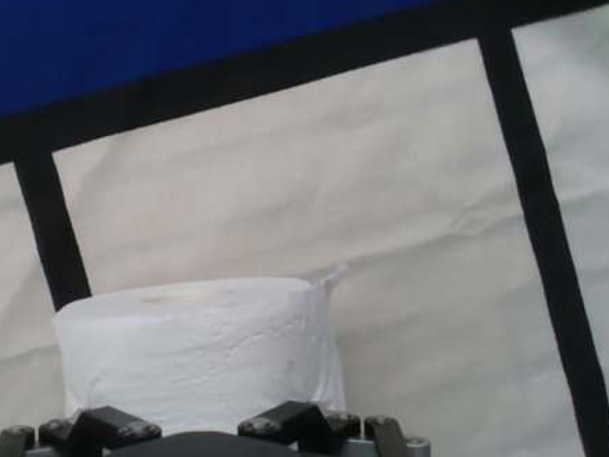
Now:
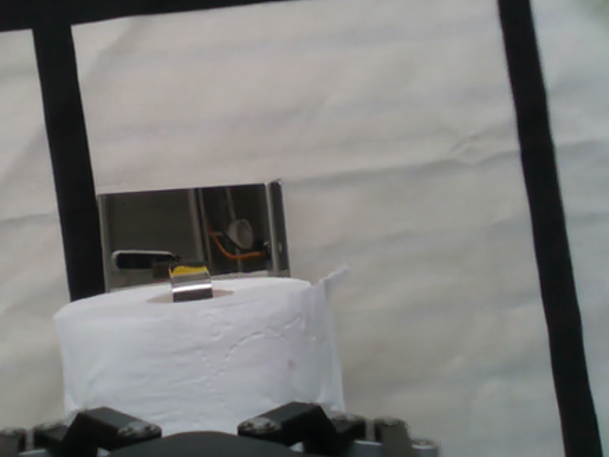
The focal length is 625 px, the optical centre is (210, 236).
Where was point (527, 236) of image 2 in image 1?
[541, 300]
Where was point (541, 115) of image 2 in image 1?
[542, 175]
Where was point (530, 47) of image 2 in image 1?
[522, 106]
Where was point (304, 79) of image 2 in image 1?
[294, 172]
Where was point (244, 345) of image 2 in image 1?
moved
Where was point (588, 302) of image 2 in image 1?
out of view
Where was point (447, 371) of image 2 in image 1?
[475, 447]
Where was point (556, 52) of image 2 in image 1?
[550, 106]
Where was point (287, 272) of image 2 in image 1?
hidden
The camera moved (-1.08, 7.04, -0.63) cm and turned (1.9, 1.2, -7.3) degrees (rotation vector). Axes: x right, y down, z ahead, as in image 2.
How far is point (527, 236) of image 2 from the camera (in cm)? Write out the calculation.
Same point in image 1: (541, 300)
Lens distortion: small
Corrected for the turn = (541, 300) rotated by (-1.9, -1.2, 7.3) degrees = (514, 361)
Parallax in y = 361 − 236 = 125 px
Pixels from centre = 361 − 236 = 125 px
Depth = (focal length × move down − pixels from centre × move ahead) / parallax = (625 × 7.04 − 125 × (-0.63)) / 125 = (4400 − (-78.75)) / 125 = 4478.75 / 125 = 35.8 cm
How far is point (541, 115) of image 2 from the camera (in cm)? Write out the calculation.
Same point in image 1: (542, 175)
Lens distortion: small
Corrected for the turn = (542, 175) rotated by (-1.9, -1.2, 7.3) degrees = (529, 238)
Parallax in y = 238 − 115 = 123 px
Pixels from centre = 238 − 236 = 2 px
Depth = (focal length × move down − pixels from centre × move ahead) / parallax = (625 × 7.04 − 2 × (-0.63)) / 123 = (4400 − (-1.26)) / 123 = 4401.26 / 123 = 35.8 cm
